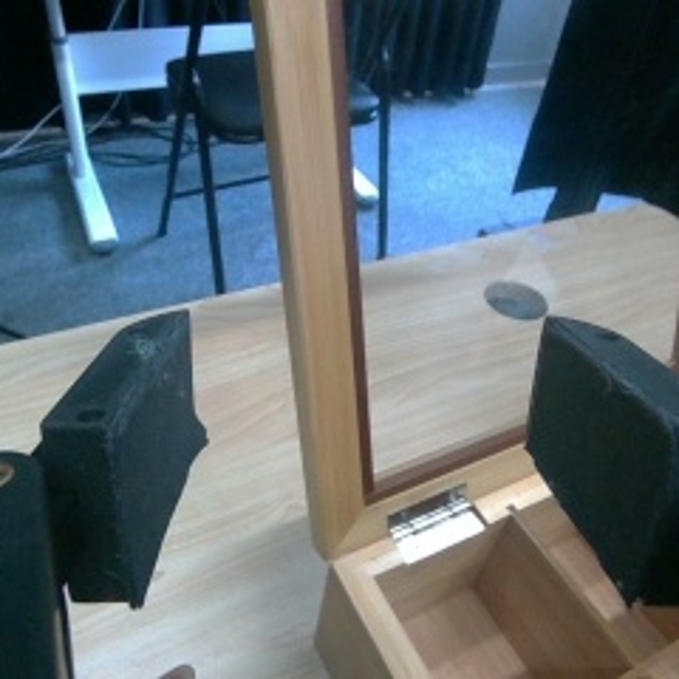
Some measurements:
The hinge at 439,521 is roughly 2 cm across.
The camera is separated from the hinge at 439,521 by 25 cm.
